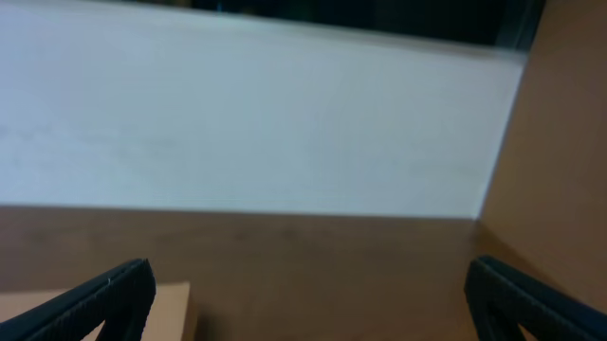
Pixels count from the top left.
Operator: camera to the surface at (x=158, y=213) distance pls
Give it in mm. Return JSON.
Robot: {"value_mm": 608}
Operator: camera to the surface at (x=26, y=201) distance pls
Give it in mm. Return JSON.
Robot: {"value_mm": 576}
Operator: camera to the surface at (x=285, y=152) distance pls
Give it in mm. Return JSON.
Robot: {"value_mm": 617}
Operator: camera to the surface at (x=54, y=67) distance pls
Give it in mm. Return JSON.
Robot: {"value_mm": 505}
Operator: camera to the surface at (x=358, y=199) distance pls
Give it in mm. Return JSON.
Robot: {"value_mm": 681}
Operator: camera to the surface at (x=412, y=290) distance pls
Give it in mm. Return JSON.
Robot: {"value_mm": 481}
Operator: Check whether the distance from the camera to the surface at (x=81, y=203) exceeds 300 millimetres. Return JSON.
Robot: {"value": true}
